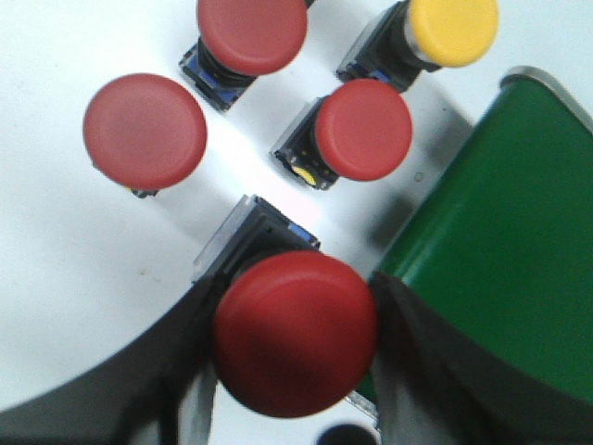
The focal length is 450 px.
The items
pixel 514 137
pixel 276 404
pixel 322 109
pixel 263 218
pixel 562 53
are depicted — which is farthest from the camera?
pixel 562 53

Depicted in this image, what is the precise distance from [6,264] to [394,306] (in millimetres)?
182

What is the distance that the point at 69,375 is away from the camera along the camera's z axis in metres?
0.214

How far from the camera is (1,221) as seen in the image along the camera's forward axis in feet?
0.668

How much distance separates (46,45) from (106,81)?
28 mm

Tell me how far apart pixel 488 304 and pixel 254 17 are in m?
0.149

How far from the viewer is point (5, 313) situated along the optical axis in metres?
0.205

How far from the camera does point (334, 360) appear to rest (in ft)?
0.337

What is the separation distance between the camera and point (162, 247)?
0.734 feet

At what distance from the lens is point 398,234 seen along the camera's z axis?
196mm

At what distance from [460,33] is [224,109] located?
10.6cm

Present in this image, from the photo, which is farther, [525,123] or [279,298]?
[525,123]

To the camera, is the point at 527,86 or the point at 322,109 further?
the point at 527,86

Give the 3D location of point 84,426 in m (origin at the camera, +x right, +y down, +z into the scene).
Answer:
(-0.026, 0.028, 0.057)

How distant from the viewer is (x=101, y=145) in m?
0.145

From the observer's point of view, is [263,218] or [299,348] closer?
[299,348]

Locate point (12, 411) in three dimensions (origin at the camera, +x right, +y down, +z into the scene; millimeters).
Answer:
(-39, 29, 63)

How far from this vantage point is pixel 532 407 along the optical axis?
0.064 meters

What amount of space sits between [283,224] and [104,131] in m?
0.064

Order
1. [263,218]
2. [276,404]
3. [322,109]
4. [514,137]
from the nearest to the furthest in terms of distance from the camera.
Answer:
[276,404], [263,218], [322,109], [514,137]

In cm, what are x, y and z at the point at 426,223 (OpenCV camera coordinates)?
(5.4, 0.9, 18.9)

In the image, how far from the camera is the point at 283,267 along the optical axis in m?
0.104
